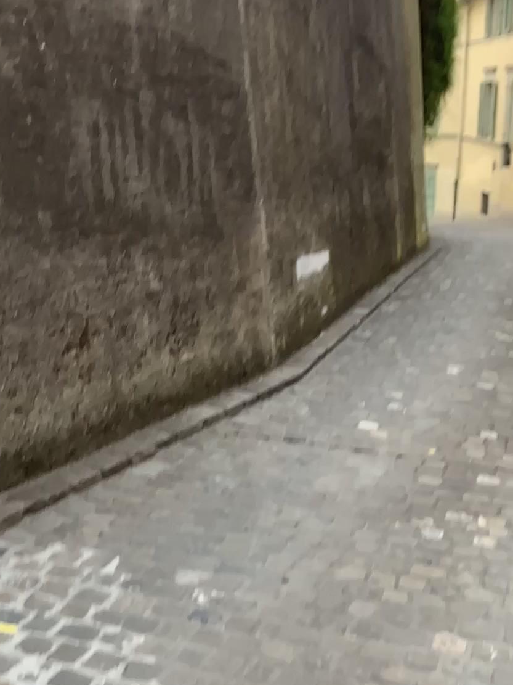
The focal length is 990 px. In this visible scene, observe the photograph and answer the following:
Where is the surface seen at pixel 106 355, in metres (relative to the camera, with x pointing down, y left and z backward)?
(0.05, 0.60, -3.97)

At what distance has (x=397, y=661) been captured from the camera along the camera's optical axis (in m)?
2.44

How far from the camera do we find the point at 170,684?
231 centimetres

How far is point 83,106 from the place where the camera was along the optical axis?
3.82 meters

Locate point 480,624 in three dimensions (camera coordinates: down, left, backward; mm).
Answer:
(760, -605, -2636)

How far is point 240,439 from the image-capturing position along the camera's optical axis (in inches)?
164

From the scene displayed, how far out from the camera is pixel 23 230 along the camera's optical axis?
352cm

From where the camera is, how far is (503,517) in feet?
11.1

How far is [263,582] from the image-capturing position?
2.85 metres

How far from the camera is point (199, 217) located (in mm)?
4627

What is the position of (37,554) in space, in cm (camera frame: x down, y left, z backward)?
(64, 66, -299)

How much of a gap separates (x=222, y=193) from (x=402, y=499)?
1.95 metres

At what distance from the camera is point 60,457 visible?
12.3 feet
